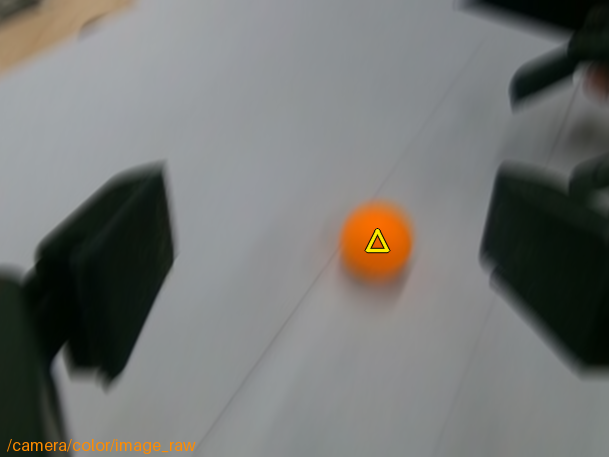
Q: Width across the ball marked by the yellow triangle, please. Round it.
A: Around 4 cm
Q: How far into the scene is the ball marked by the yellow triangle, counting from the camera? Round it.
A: Around 21 cm
